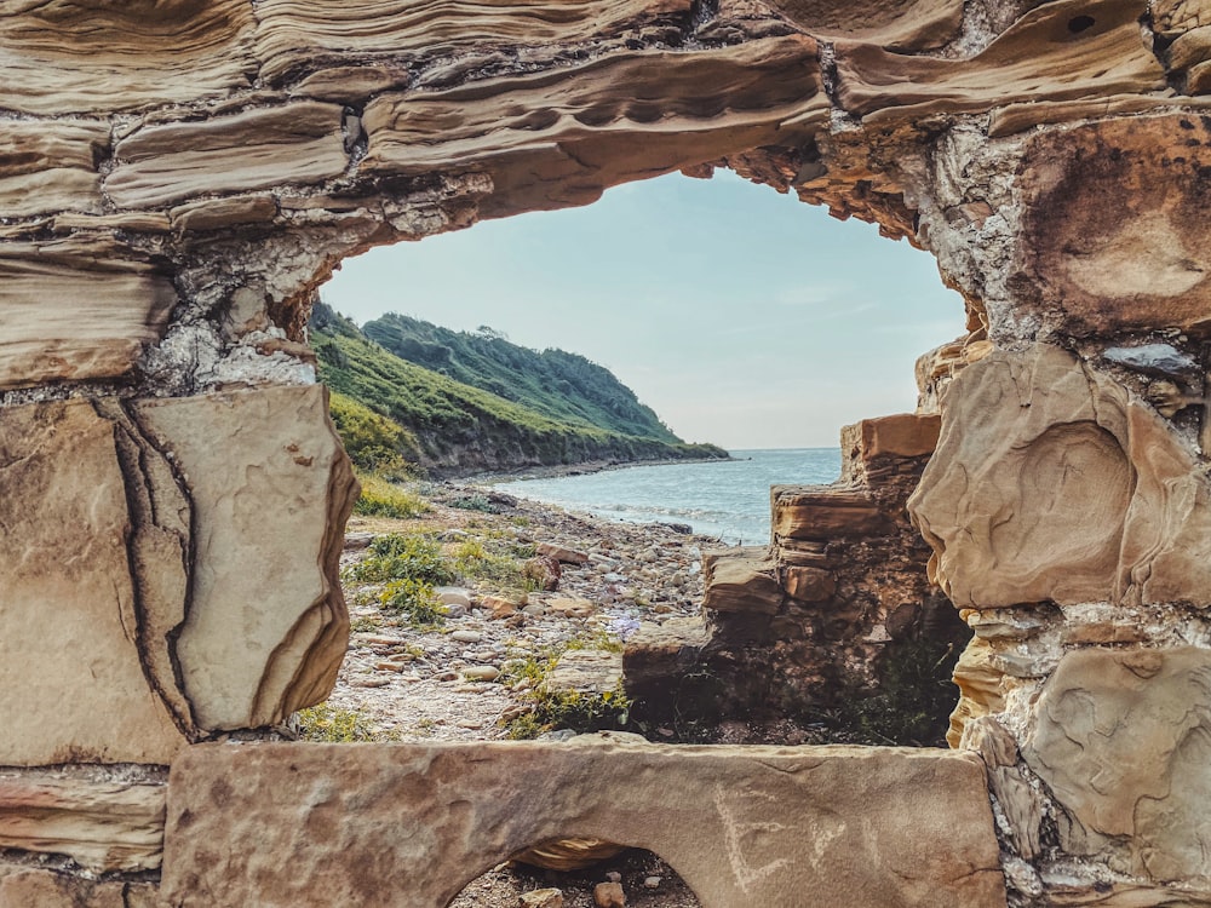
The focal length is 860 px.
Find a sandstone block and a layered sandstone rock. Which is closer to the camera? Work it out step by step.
Sandstone block: at (601, 119), depth ≈ 147.8 cm
Layered sandstone rock: at (808, 596), depth ≈ 313.4 cm
Comparison: 147.8 < 313.4
Closer to the camera: sandstone block
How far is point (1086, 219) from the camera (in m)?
1.363
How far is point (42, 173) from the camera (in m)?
1.510
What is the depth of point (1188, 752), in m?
1.294
